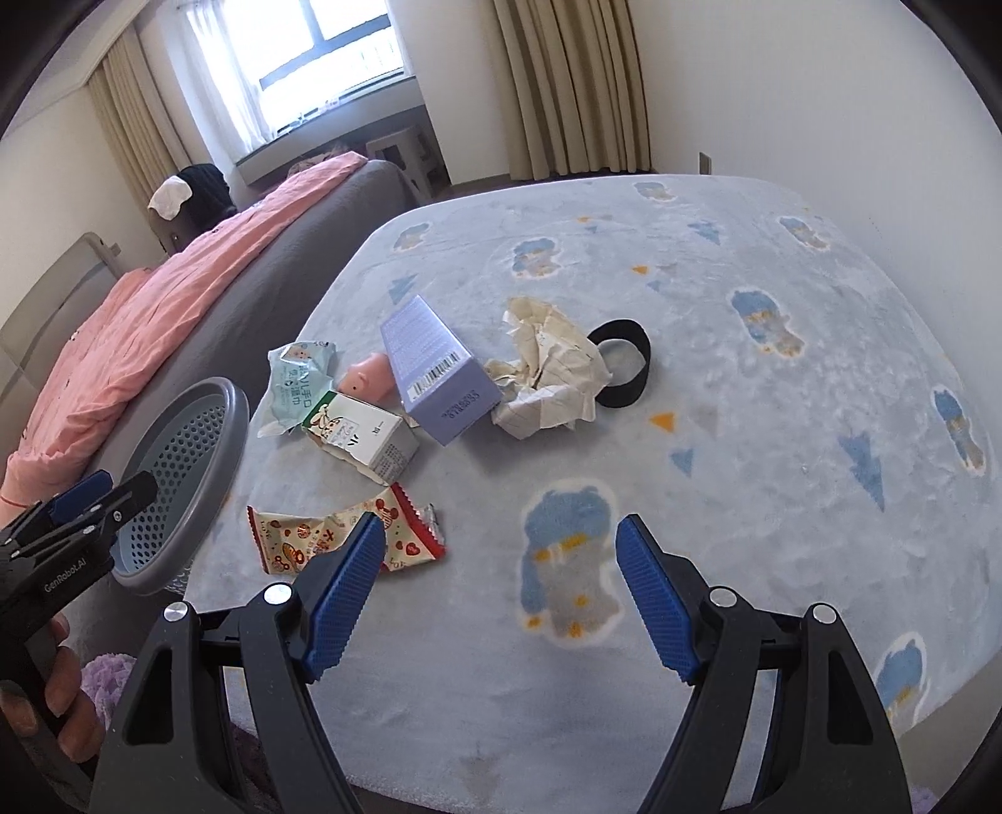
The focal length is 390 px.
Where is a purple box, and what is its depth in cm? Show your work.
Location: (446, 391)
Opposite edges: (401, 395), (462, 344)
Apparent size = √((462 − 401)² + (395 − 344)²) = 80 px
Real size ≈ 4.2 cm
Depth = focal length × real size ÷ apparent size = 390 × 4.2 ÷ 80 = 20.5 cm
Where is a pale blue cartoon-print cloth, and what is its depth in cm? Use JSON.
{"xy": [805, 444], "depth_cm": 18.2}
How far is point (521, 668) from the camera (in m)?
0.153
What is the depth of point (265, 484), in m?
0.259
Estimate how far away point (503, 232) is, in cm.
42.3
